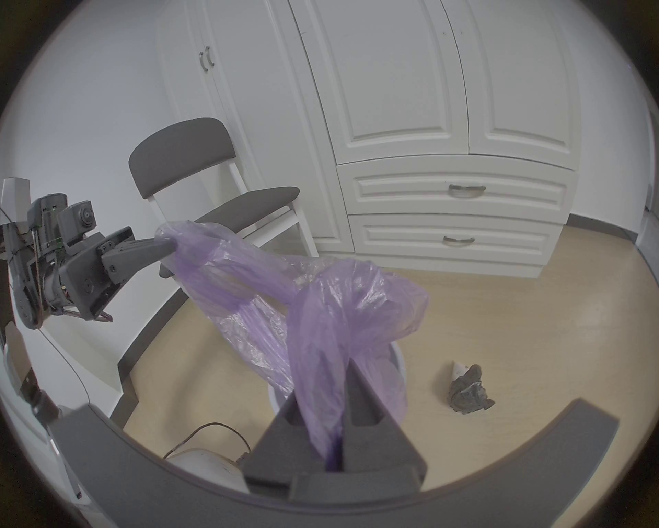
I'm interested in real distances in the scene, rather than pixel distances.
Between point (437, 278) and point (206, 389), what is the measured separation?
97.0 cm

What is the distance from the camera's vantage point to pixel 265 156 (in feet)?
1.965

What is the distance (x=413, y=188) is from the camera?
486 millimetres

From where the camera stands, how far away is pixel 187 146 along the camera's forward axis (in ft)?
1.464

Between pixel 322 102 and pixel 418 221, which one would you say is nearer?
pixel 322 102

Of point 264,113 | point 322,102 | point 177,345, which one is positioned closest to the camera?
point 322,102

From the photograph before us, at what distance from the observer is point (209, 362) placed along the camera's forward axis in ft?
1.890

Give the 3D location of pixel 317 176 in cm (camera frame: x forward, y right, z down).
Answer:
(58.6, -4.2, -30.9)

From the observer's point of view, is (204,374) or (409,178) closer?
(409,178)

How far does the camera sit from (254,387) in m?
0.475

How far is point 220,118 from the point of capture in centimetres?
52.5

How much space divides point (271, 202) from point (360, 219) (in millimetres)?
351

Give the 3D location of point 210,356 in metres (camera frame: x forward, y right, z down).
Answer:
(0.598, -0.488, 0.379)

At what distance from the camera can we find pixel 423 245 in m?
0.604

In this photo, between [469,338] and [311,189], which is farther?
[311,189]

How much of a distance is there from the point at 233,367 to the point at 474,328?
82.7 centimetres

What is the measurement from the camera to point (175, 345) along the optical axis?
678 mm

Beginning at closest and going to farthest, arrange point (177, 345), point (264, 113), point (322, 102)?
point (322, 102) < point (264, 113) < point (177, 345)

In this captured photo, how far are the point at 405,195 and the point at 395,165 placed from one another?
0.323ft

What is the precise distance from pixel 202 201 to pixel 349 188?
1.031m

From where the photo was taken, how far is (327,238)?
2.508 feet

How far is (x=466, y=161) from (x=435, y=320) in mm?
483

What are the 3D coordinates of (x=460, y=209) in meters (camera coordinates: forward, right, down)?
(0.459, 0.405, -0.170)
